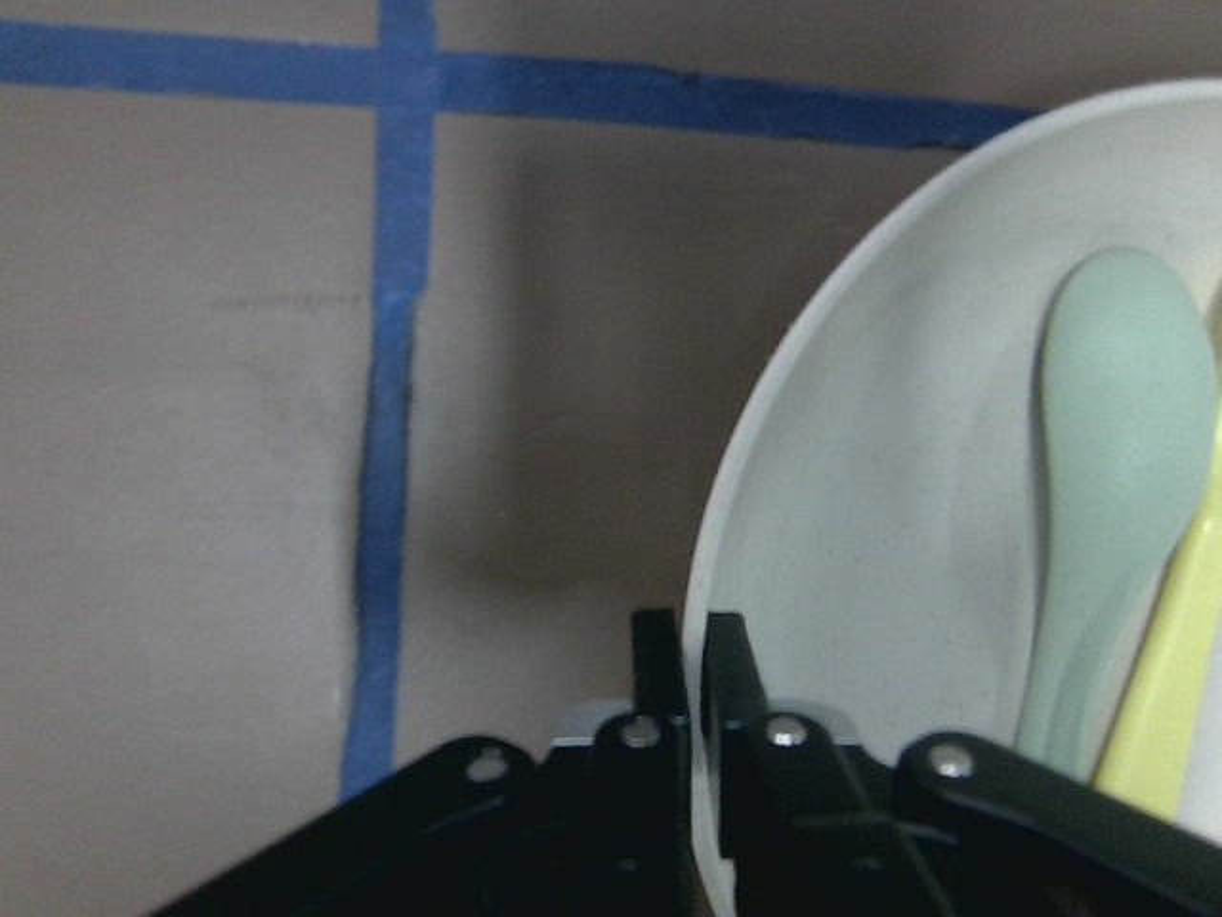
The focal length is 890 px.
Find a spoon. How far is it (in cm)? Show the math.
Position in the image: (1127, 377)
Opposite edges: (1106, 724), (1136, 252)
Size in pixels = √((1136 − 1106)² + (724 − 252)²) = 473 px
Real size ≈ 9.5 cm
Distance from the camera = focal length × real size / size in pixels = 890 × 9.5 / 473 = 17.9 cm
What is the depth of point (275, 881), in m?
0.088
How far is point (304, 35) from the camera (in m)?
0.156
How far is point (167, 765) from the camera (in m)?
0.171
